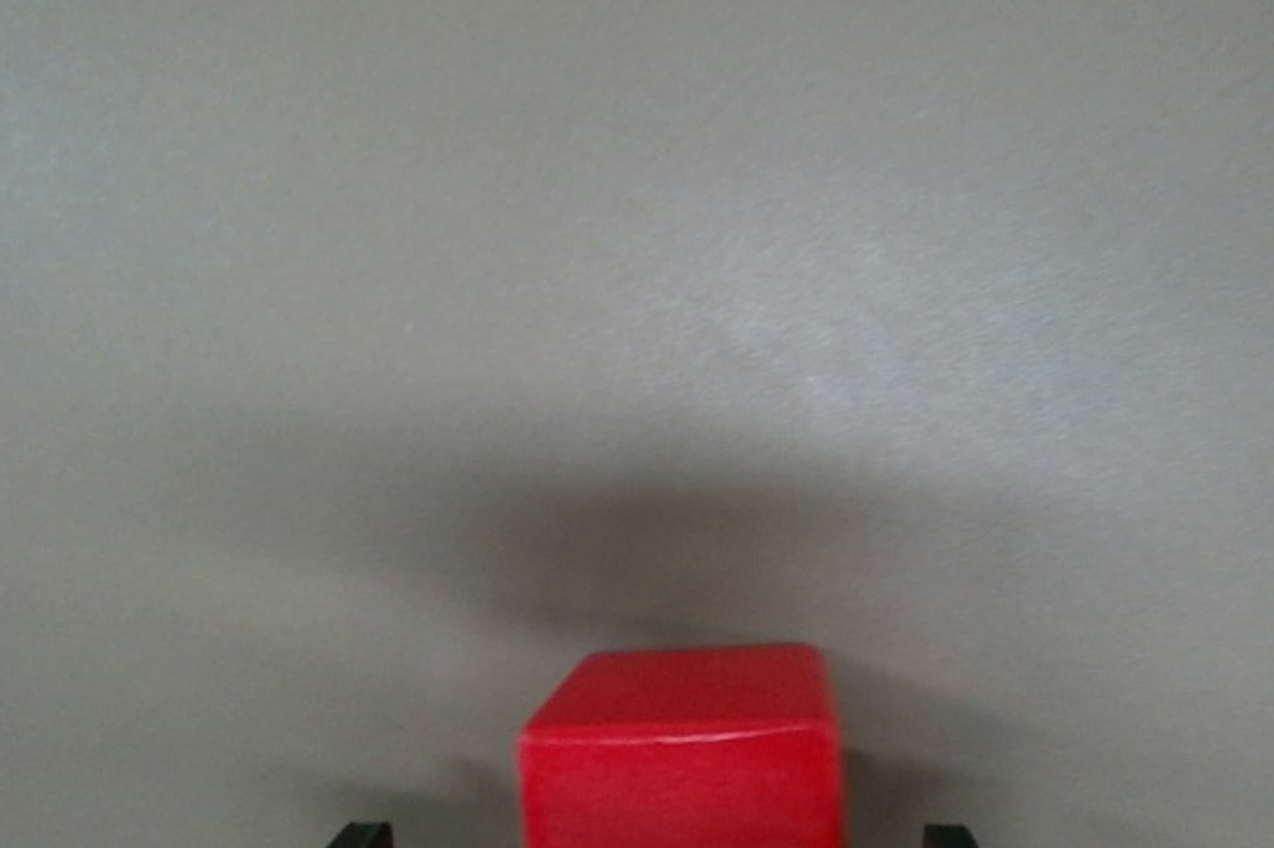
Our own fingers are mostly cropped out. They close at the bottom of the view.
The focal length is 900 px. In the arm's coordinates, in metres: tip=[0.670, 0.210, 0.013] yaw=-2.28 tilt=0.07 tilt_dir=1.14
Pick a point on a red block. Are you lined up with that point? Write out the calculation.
Red block: pixel (683, 832)
Spot straight below the gripper: (660, 845)
Error right in the picture ≈ 0.008 m
Error up in the picture ≈ 0.021 m
Picture right, in the arm's axes = (cos(yaw), sin(yaw)) = (cos(-2.28), sin(-2.28)) = (-0.651, -0.759)
Picture up, in the arm's axes = (-sin(yaw), cos(yaw)) = (0.759, -0.651)
Move = error right · picture right + error up · picture up = 0.008 · (-0.651, -0.759) + 0.021 · (0.759, -0.651) = (0.011, -0.020) m
New position = tip + move = (0.670, 0.210) + (0.011, -0.020) = (0.681, 0.190) m
Length of the move = √(0.011² + (-0.020)²) = 0.023 m
Lined up (within 0.02 m)? 0.023 ≥ 0.02, so no
